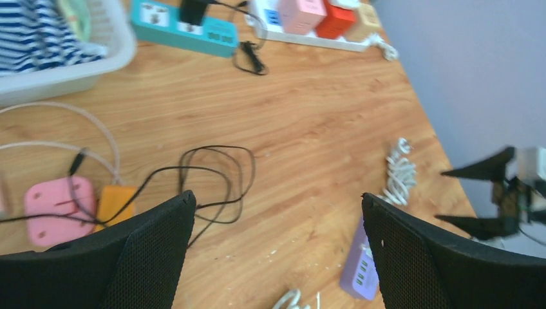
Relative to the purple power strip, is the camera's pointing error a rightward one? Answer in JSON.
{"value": "no"}
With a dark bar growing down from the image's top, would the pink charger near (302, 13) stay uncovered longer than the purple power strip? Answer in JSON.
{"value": "no"}
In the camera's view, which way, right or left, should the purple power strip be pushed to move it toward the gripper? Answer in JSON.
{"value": "left"}
